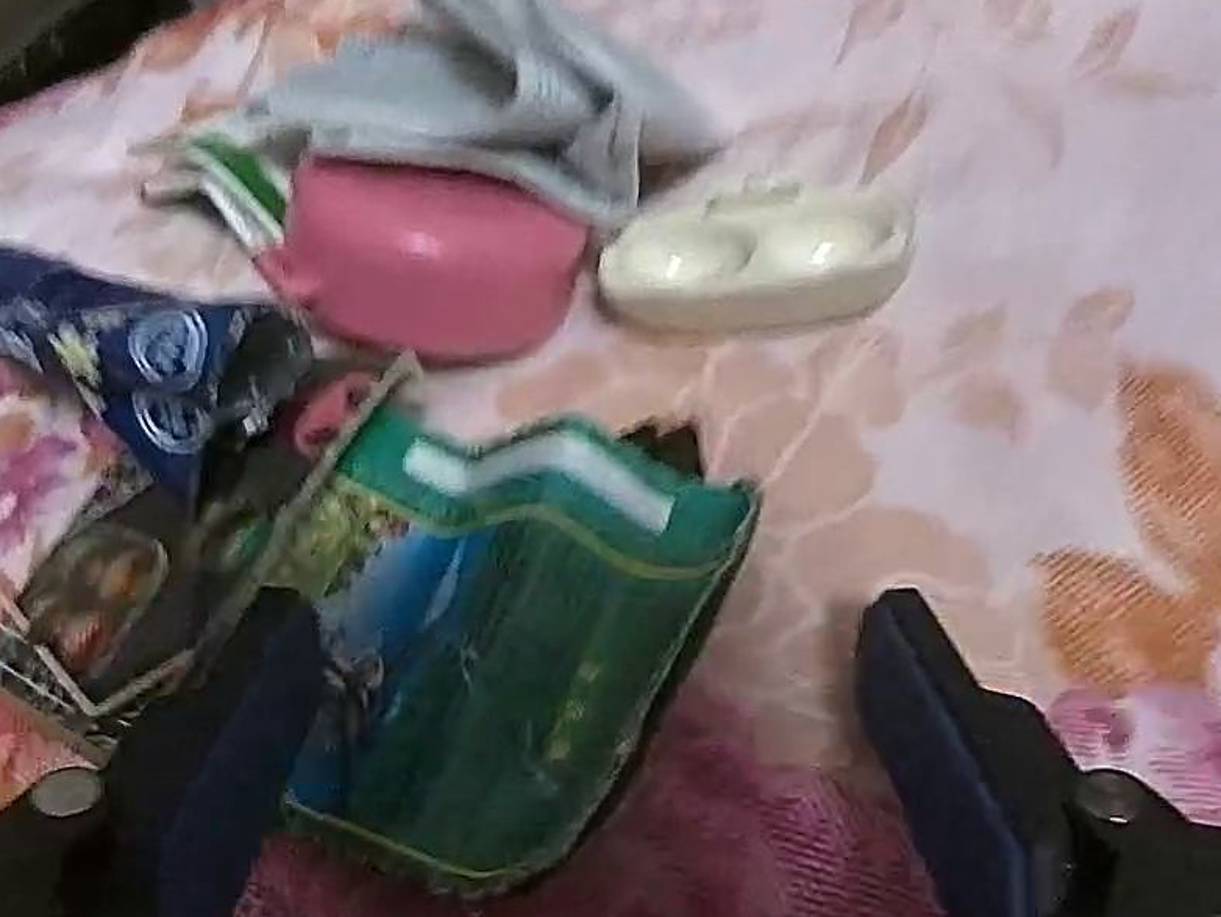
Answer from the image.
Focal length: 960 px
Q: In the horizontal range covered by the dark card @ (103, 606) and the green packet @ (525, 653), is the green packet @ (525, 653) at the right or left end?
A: right
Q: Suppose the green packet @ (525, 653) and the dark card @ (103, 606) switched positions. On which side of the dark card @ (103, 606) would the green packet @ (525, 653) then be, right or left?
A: left
